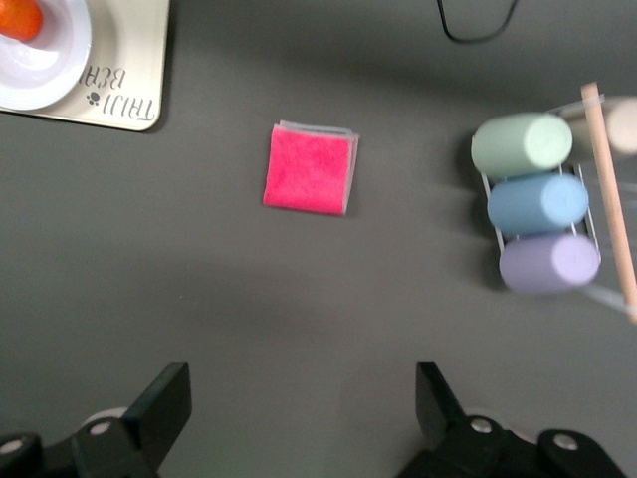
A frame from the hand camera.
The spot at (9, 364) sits 0.65 m from the camera.
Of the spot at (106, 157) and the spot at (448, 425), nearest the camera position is the spot at (448, 425).
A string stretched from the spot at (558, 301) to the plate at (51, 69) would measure 0.83 m.
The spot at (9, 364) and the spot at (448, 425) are 0.79 m apart.
